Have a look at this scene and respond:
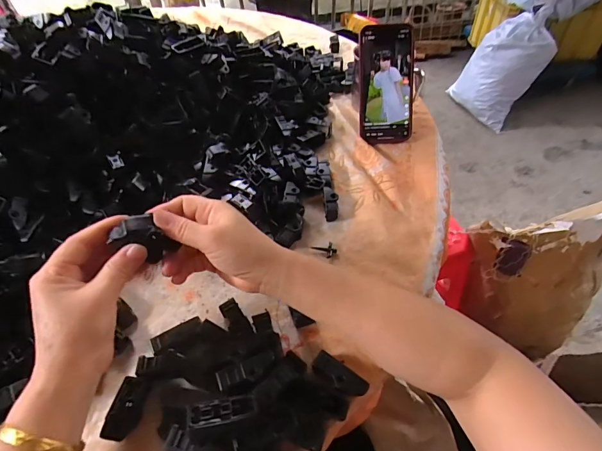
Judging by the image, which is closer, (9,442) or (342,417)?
(9,442)

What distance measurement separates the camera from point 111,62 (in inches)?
18.06

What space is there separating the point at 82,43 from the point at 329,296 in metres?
0.45

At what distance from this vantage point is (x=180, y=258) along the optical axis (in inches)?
12.35

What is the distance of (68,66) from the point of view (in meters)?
0.45

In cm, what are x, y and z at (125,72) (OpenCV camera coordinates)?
(-21.4, -18.7, 44.3)

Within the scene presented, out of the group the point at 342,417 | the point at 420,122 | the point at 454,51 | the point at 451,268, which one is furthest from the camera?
the point at 454,51

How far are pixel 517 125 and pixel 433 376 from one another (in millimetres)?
1401

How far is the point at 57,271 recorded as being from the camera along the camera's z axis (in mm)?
267

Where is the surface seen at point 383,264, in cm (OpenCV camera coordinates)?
(9.1, 4.3, 40.3)

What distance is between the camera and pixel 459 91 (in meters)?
1.48

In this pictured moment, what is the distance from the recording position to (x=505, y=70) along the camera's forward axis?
1.28 metres

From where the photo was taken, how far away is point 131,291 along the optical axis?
396mm

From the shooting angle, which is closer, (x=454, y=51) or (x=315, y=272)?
(x=315, y=272)

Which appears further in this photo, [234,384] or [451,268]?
[451,268]

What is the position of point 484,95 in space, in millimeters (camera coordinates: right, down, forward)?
(698, -496, 1379)

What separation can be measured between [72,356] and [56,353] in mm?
10

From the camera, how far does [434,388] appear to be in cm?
30.5

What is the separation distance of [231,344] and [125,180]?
245mm

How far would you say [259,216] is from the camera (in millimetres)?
420

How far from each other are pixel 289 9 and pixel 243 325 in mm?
1722

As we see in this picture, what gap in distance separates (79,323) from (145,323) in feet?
0.40

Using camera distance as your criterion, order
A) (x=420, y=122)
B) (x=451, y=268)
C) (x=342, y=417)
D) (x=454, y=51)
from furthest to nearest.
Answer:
(x=454, y=51)
(x=451, y=268)
(x=420, y=122)
(x=342, y=417)
